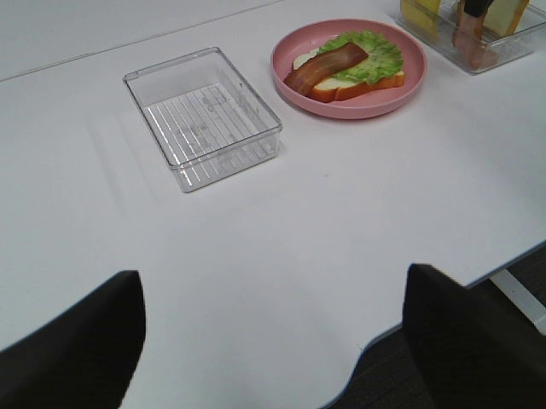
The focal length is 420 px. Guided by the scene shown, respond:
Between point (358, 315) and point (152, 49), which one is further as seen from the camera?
point (152, 49)

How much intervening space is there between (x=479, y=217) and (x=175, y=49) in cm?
49.5

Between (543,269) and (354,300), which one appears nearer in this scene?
(354,300)

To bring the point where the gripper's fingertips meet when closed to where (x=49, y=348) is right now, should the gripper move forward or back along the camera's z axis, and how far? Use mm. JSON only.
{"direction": "back", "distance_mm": 42}

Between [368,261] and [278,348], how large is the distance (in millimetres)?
119

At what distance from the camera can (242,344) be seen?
1.169ft

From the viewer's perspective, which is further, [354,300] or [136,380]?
[354,300]

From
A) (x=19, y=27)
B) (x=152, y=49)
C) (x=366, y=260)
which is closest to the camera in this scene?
(x=366, y=260)

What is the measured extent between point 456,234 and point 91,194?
0.390 metres

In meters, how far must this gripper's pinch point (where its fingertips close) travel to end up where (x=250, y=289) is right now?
0.277

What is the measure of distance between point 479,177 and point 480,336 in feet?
1.416

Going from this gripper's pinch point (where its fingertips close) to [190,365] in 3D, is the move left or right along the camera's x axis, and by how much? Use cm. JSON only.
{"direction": "left", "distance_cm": 6.6}

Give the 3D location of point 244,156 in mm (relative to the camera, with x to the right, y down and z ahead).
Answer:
(-30, -33, 469)

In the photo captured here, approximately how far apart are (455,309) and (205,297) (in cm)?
32.0

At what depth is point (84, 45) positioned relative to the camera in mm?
680

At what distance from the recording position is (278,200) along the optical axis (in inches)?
18.01

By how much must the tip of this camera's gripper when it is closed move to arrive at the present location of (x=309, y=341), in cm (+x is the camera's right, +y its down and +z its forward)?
(3.2, 9.9, 23.6)

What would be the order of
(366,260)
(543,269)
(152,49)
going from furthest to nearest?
(543,269) > (152,49) > (366,260)

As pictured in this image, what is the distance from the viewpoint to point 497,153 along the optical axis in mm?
491

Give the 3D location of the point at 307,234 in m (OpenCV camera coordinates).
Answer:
(0.037, 0.050, 0.427)

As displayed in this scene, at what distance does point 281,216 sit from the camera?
1.452 ft

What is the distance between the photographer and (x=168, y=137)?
530mm

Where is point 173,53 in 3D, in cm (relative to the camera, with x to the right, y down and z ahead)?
(-15.2, -20.6, 65.7)

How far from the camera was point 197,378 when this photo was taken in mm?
340

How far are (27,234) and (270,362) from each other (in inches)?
11.20

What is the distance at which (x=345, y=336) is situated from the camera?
358mm

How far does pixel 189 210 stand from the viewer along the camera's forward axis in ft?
1.487
